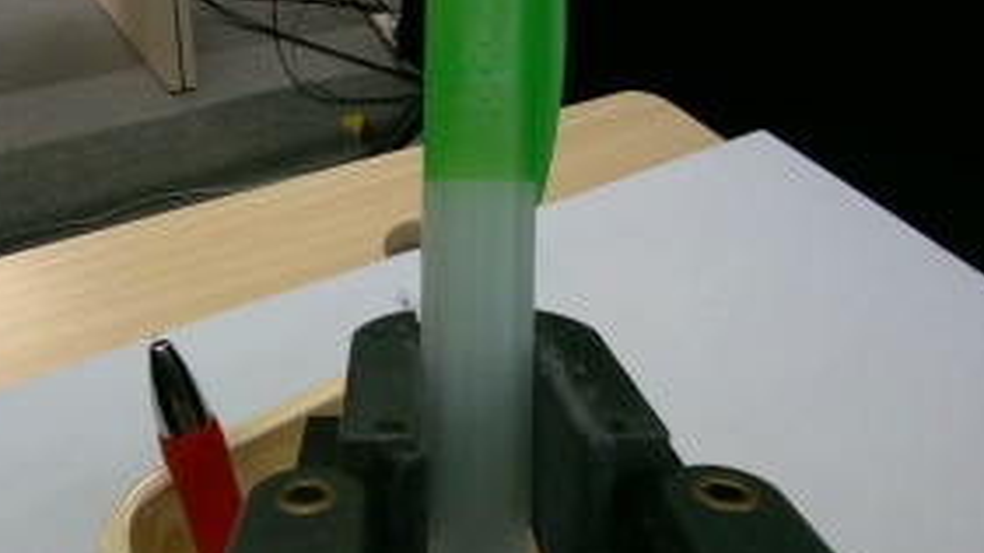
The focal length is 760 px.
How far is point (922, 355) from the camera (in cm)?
36.2
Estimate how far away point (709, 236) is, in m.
0.408
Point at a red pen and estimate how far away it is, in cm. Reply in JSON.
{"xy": [197, 470], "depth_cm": 13.5}
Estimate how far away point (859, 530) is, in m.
0.289
